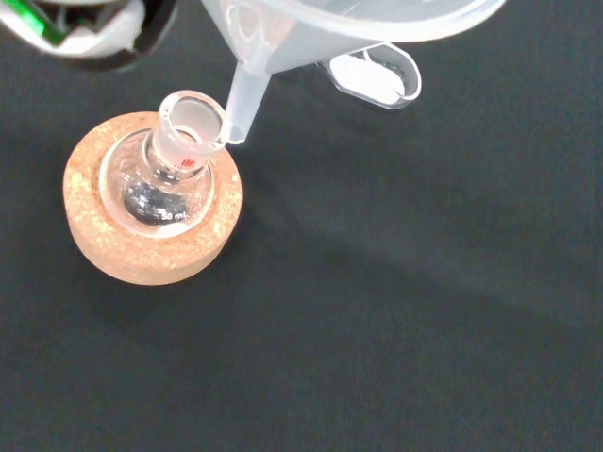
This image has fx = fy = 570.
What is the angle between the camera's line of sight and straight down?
27 degrees

